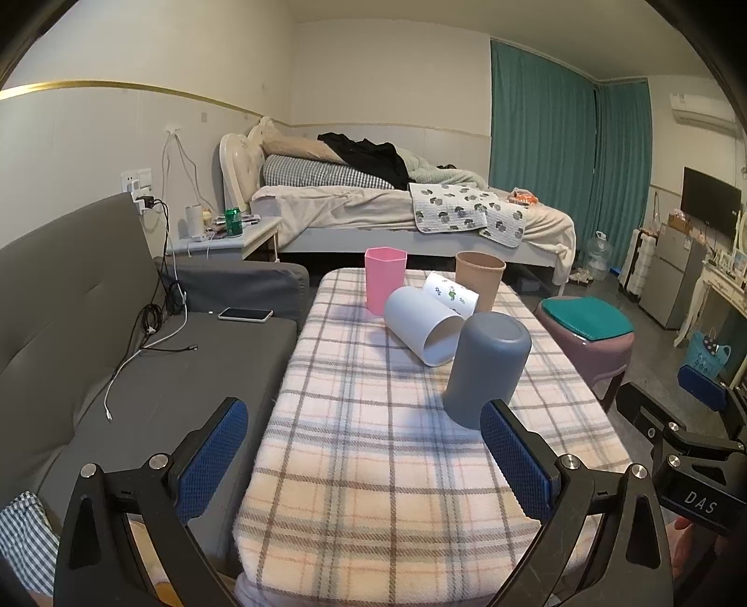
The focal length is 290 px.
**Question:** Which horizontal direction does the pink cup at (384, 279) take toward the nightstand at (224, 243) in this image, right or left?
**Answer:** left

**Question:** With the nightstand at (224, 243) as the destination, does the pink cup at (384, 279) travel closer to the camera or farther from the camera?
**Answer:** farther

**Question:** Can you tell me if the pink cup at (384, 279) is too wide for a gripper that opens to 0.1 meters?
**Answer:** No

